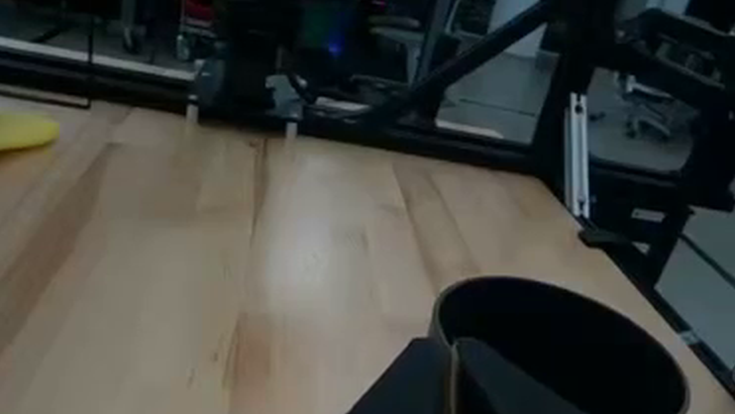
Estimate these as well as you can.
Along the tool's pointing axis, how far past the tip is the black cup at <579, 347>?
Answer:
89 mm
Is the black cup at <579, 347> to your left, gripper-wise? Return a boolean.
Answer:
False
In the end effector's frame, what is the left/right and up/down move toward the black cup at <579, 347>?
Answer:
Right by 48 mm, down by 41 mm
